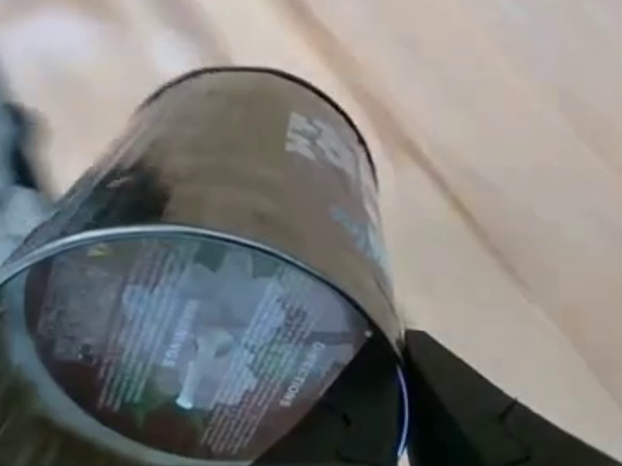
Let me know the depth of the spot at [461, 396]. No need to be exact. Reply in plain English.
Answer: Its depth is about 73 mm.
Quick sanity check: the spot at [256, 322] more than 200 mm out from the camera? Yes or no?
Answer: no
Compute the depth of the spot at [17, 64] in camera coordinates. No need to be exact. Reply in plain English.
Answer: About 455 mm from the camera.
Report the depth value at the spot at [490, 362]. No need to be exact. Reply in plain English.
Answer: Close to 207 mm.
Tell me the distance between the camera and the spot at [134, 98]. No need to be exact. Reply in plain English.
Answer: Around 353 mm.
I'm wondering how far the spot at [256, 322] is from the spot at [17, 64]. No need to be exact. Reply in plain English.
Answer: My estimate is 432 mm.
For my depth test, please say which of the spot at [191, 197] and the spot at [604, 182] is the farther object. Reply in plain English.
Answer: I'd go with the spot at [604, 182].
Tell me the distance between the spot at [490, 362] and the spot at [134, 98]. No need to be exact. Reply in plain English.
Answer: Around 265 mm.
